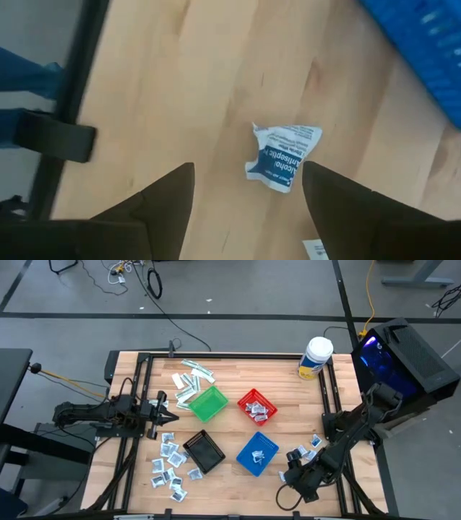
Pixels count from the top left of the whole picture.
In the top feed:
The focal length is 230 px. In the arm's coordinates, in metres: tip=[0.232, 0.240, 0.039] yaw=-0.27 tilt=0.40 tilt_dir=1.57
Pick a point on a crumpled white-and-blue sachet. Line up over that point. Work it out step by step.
Crumpled white-and-blue sachet: pixel (280, 156)
Where the gripper would land: (253, 161)
Gap right in the image ≈ 0.017 m
Gap up in the image ≈ 0.003 m
Image right, in the arm's axes = (cos(yaw), sin(yaw)) = (cos(-0.27), sin(-0.27)) = (0.964, -0.267)
Image up, in the arm's axes = (-sin(yaw), cos(yaw)) = (0.267, 0.964)
Move = gap right × image right + gap up × image up = 0.017 × (0.964, -0.267) + 0.003 × (0.267, 0.964) = (0.017, -0.002) m
New position = tip + move = (0.232, 0.240) + (0.017, -0.002) = (0.249, 0.238) m
Length of the move = √(0.017² + (-0.002)²) = 0.017 m
Already lined up (within 0.02 m)? 0.017 < 0.02, so yes
